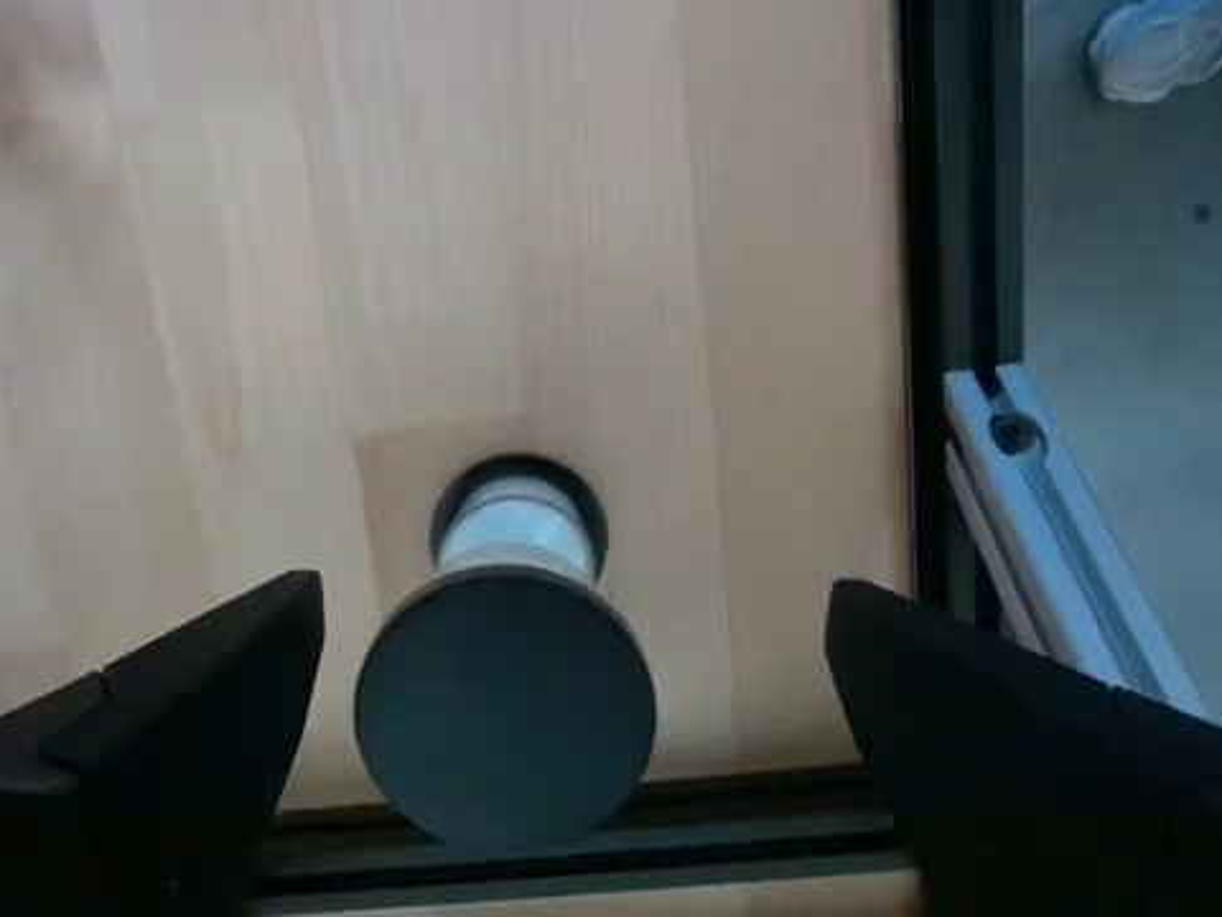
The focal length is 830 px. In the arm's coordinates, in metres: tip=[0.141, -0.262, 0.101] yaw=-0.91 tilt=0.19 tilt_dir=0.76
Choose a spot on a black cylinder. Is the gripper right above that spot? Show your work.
Black cylinder: at (507, 699)
Where the gripper would land: (566, 592)
Gap right in the picture ≈ -0.008 m
Gap up in the picture ≈ -0.015 m
Picture right, in the arm's axes = (cos(yaw), sin(yaw)) = (cos(-0.91), sin(-0.91)) = (0.614, -0.790)
Picture up, in the arm's axes = (-sin(yaw), cos(yaw)) = (0.790, 0.614)
Move = gap right × picture right + gap up × picture up = -0.008 × (0.614, -0.790) + (-0.015) × (0.790, 0.614) = (-0.017, -0.003) m
Goal = tip + move = (0.141, -0.262) + (-0.017, -0.003) = (0.124, -0.265) m
Length of the move = √((-0.017)² + (-0.003)²) = 0.017 m
Lined up (within 0.02 m)? 0.017 < 0.02, so yes
